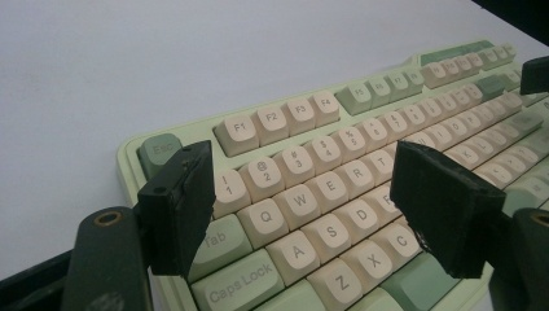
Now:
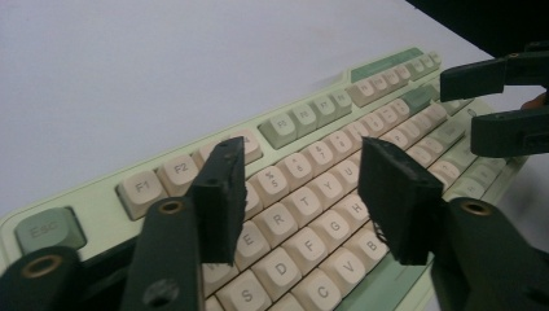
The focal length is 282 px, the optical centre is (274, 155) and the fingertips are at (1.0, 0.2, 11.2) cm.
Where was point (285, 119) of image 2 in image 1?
[362, 89]
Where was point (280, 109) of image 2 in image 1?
[358, 79]
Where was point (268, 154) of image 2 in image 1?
[344, 119]
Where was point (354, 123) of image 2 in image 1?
[427, 100]
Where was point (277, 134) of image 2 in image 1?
[355, 100]
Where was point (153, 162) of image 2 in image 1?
[249, 110]
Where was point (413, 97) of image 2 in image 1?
[486, 84]
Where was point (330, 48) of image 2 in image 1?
[395, 38]
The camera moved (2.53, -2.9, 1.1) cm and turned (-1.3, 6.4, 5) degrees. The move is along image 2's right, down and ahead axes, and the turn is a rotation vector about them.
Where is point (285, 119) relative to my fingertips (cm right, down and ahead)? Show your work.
Same point in image 1: (362, 89)
Lens distortion: small
With the camera's turn undone = (362, 89) rotated by (1.3, -6.4, -5) degrees = (323, 78)
Shift in y = 78 - 119 = -41 px
Pixels from centre = 78 - 155 = -77 px
Depth = (focal length * move down - pixels from centre * move ahead) / shift = (282 * (-2.9) - (-77) * 1.1) / (-41) = (-817.8 - (-84.7)) / (-41) = -733.1 / (-41) = 17.9 cm
Right of the camera = (x - centre x) * depth / focal length = (285 - 274) * 17.9 / 282 = 0.7 cm
Down from the camera = (y - centre y) * depth / focal length = (119 - 155) * 17.9 / 282 = -2.3 cm
Offset = (right, down, depth) - fingertips = (0.7, -2.3, 17.9) - (1.0, 0.2, 11.2) = (-0.3, -2.5, 6.7) cm
Between the fingers? no
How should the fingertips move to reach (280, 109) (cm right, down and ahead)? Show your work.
Same point in image 1: (358, 79)
Lens distortion: small
With the camera's turn undone = (358, 79) rotated by (1.3, -6.4, -5) degrees = (318, 69)
Shift in y = 69 - 109 = -40 px
Pixels from centre = 69 - 155 = -86 px
Depth = (focal length * move down - pixels from centre * move ahead) / shift = (282 * (-2.9) - (-86) * 1.1) / (-40) = (-817.8 - (-94.6)) / (-40) = -723.2 / (-40) = 18.1 cm
Right of the camera = (x - centre x) * depth / focal length = (280 - 274) * 18.1 / 282 = 0.4 cm
Down from the camera = (y - centre y) * depth / focal length = (109 - 155) * 18.1 / 282 = -3.0 cm
Offset = (right, down, depth) - fingertips = (0.4, -3.0, 18.1) - (1.0, 0.2, 11.2) = (-0.6, -3.2, 6.9) cm
Between the fingers? no
